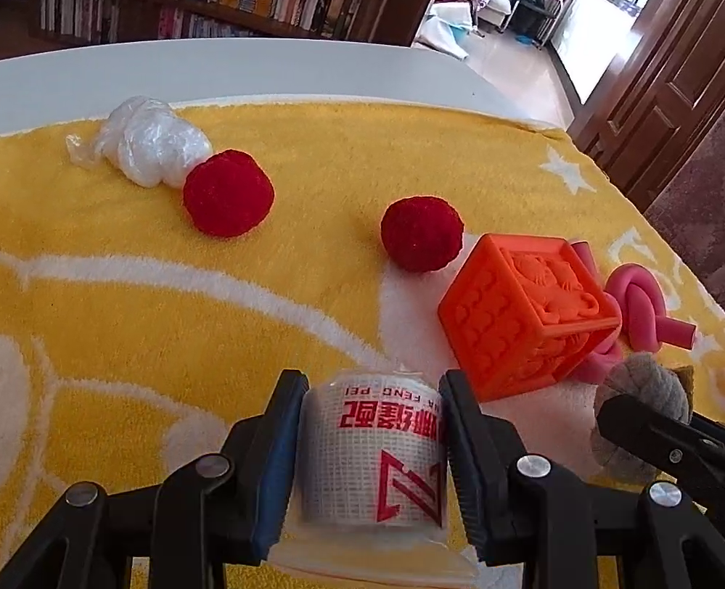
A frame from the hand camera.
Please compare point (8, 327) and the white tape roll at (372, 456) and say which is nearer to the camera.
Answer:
the white tape roll at (372, 456)
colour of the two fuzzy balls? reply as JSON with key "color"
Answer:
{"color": "red"}
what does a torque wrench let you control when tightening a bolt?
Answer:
The tightening torque applied
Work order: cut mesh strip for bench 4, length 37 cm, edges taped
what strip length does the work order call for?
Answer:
The work order calls for a length of 37 cm.
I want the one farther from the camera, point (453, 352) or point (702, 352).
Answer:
point (702, 352)
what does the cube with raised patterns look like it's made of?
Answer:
It looks like soft rubber or plastic.
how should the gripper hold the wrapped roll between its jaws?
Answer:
Gently, without crushing or tearing the wrapper
